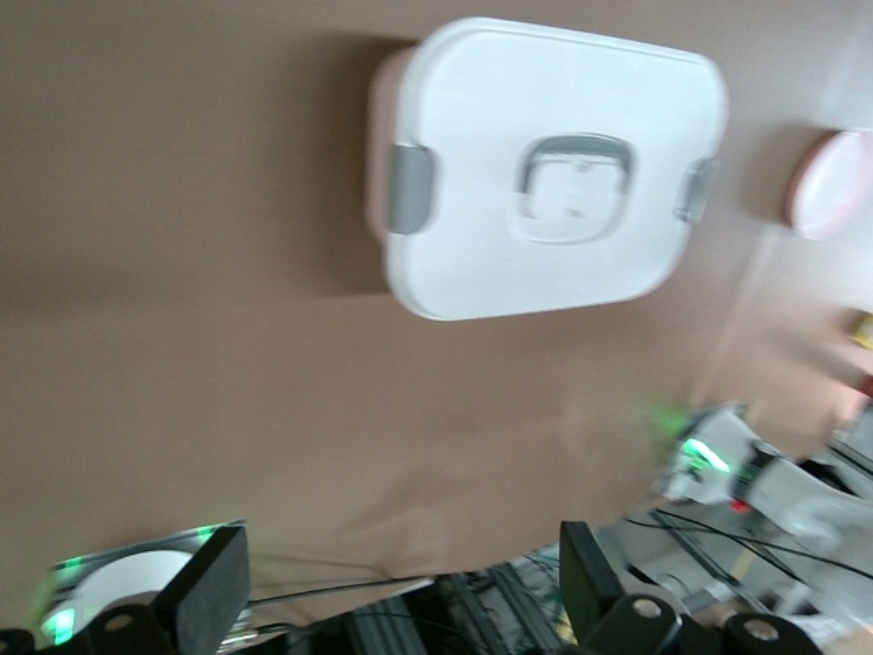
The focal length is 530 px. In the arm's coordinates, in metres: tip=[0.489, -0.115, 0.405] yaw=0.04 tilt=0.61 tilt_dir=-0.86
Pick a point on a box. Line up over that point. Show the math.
Box: pixel (546, 273)
Spot straight below the gripper: (247, 189)
Gap right in the picture ≈ 0.238 m
Gap up in the picture ≈ -0.076 m
Picture right, in the arm's axes = (cos(yaw), sin(yaw)) = (cos(0.04), sin(0.04)) = (0.999, 0.040)
Picture up, in the arm's axes = (-sin(yaw), cos(yaw)) = (-0.040, 0.999)
Move = gap right × picture right + gap up × picture up = 0.238 × (0.999, 0.040) + (-0.076) × (-0.040, 0.999) = (0.241, -0.066) m
Target = tip + move = (0.489, -0.115) + (0.241, -0.066) = (0.730, -0.181) m
Distance to move = √(0.241² + (-0.066)²) = 0.250 m
Lined up before the move (within 0.02 m)? 0.250 ≥ 0.02, so no
